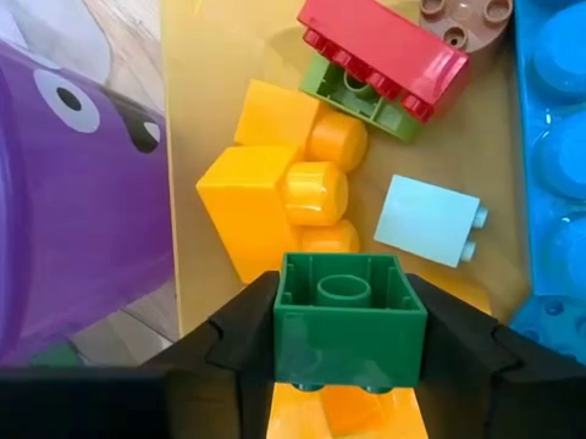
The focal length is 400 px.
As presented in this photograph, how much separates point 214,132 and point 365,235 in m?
0.091

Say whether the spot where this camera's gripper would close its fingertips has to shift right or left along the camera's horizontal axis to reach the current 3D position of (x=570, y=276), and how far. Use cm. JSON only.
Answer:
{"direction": "right", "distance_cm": 7.4}

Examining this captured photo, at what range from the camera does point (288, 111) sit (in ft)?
0.591

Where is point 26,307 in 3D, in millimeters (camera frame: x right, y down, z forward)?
(-81, 27, 122)

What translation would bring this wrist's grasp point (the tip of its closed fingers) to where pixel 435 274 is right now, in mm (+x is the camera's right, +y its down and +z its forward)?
(55, 7, 80)

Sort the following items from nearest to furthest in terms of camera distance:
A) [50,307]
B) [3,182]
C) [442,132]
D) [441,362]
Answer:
1. [441,362]
2. [3,182]
3. [50,307]
4. [442,132]

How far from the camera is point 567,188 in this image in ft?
0.399

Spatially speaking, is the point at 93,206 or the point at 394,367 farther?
the point at 93,206

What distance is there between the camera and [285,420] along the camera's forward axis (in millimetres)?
141

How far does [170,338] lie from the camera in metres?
0.266

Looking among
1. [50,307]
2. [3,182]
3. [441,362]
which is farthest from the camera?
[50,307]

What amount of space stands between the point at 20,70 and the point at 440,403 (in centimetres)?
15.8

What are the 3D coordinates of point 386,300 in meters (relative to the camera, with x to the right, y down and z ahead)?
(0.026, 0.022, 0.109)

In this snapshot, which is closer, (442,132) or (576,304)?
(576,304)

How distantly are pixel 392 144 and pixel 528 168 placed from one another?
0.070 m

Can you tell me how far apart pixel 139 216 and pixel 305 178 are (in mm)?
75

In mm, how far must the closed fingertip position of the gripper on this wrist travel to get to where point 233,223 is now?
80

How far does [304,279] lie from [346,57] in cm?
9.1

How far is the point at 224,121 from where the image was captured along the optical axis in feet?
0.642

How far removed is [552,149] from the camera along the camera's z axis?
0.122 metres

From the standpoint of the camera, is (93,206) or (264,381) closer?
(264,381)

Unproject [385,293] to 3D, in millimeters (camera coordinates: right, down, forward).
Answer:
(25, 20, 106)

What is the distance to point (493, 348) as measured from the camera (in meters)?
0.064

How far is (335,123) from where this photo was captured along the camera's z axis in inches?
7.03

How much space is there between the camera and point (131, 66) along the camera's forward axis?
265mm

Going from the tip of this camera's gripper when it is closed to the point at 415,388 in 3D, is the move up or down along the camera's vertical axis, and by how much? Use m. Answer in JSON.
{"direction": "down", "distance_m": 0.019}
